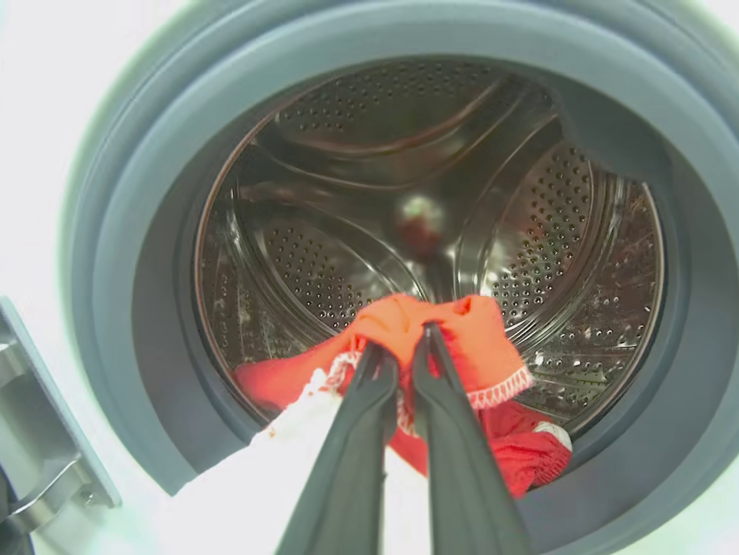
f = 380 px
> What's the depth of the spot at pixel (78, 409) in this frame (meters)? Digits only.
0.208
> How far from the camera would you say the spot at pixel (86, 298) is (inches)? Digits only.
7.0
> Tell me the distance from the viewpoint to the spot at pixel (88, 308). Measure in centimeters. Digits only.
17.9
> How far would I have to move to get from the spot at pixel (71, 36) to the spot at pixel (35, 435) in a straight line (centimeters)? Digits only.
20.0
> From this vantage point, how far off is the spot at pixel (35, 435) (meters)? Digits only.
0.207
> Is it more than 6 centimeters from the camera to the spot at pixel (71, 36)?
Yes.
